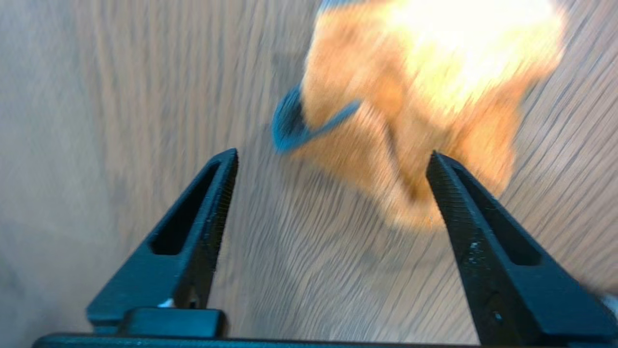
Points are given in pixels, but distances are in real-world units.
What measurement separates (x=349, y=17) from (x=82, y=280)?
356mm

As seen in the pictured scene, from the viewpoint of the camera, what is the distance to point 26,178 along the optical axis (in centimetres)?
25.7

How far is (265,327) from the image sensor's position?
0.29 metres

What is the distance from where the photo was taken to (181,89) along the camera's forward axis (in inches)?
7.34

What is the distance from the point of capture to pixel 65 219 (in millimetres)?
274

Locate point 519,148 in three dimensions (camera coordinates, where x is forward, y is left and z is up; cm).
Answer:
(16.5, -11.2, 1.4)

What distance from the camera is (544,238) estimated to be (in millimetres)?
189

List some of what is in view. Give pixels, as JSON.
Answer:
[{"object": "cloth", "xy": [435, 73]}]

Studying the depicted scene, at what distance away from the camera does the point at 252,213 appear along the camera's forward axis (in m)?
0.22

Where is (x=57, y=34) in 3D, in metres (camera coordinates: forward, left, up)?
(0.185, 0.149, 0.083)

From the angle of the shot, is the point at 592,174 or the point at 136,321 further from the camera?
the point at 592,174

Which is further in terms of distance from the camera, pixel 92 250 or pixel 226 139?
pixel 92 250

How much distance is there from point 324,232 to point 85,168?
0.19 meters

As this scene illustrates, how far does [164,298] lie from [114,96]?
0.594 feet

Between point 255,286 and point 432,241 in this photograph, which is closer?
point 432,241

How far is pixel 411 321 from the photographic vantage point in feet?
0.81

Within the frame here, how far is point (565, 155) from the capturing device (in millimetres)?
163
